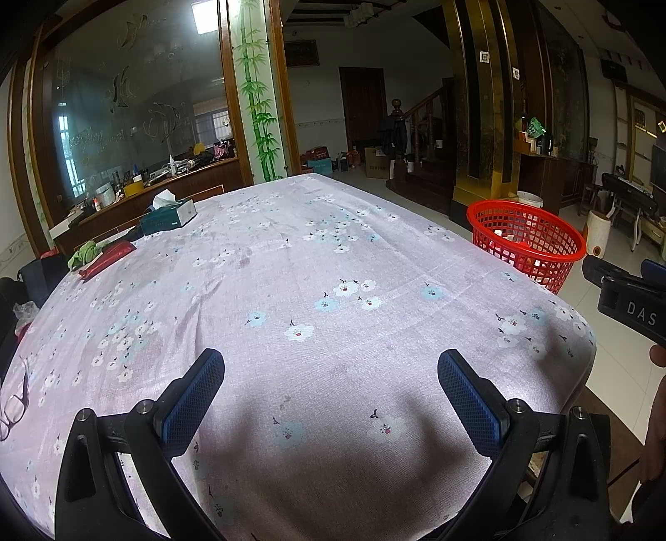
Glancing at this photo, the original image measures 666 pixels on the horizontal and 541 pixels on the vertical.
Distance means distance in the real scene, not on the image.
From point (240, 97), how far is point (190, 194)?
0.576 metres

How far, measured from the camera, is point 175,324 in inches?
9.85

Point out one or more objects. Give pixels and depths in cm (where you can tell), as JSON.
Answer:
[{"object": "green cloth", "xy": [85, 252]}, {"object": "floral tablecloth", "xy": [291, 271], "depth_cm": 31.5}, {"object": "red packet", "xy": [106, 260]}, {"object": "tissue box", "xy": [169, 214], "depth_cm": 53.7}]

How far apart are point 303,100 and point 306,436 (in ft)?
16.247

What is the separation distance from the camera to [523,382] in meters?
0.131

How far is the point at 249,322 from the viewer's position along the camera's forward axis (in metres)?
0.242

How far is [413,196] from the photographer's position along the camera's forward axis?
2781 mm

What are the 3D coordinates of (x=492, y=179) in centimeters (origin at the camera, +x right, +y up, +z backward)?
(125.1, 75.7, -160.7)

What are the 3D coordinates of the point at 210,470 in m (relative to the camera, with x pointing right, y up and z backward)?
(-0.078, -0.125, -0.116)

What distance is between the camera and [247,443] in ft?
0.446

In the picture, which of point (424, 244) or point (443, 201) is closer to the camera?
point (424, 244)

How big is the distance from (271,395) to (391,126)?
326.1 cm

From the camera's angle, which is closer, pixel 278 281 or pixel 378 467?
pixel 378 467

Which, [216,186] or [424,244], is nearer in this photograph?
[424,244]

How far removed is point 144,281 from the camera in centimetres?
34.7

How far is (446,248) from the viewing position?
30.2cm

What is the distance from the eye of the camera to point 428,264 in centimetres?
28.3

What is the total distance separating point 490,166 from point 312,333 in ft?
6.721
